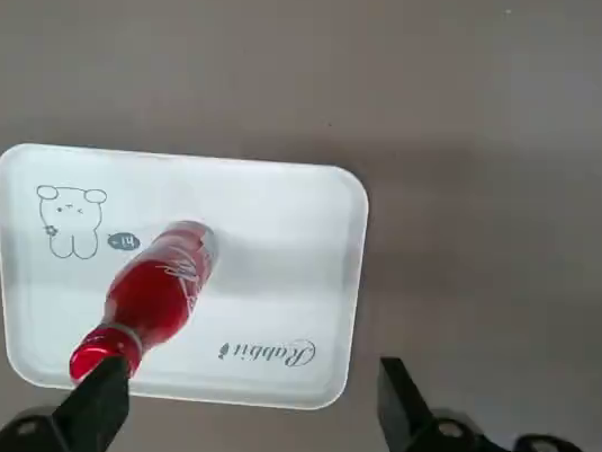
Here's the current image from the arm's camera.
- Camera distance of the red bottle at <153, 292>, in centimetres? Number only.
= 24.6
- What's the left-right separation from the fingertips to the red bottle at <153, 292>, in centimetres?
= left by 6.4
